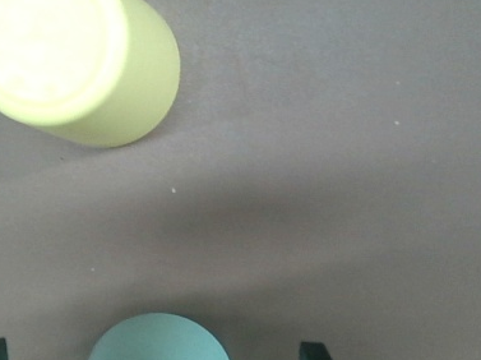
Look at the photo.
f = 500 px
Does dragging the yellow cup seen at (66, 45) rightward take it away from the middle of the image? no
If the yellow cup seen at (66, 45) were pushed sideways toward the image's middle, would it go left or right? right
